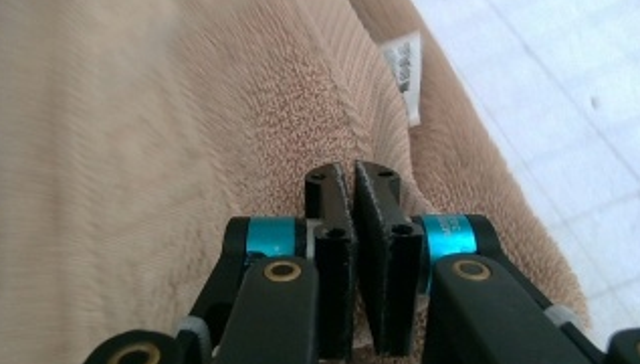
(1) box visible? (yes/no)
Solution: No.
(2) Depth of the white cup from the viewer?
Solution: No white cup in this image.
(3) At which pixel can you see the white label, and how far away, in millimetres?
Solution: 400,57, 144 millimeters
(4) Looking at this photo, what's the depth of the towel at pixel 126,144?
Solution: About 155 millimeters.
